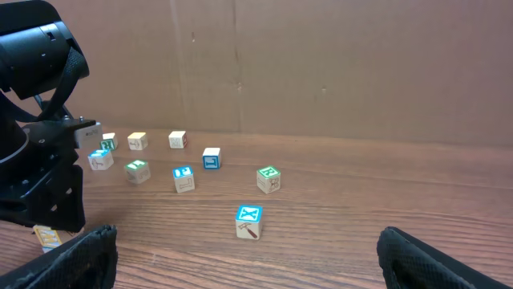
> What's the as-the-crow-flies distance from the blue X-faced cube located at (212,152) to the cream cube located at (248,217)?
198 mm
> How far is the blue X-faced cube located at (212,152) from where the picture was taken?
493 mm
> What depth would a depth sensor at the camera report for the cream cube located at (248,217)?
325 mm
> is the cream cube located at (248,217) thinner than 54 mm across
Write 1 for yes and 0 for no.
1
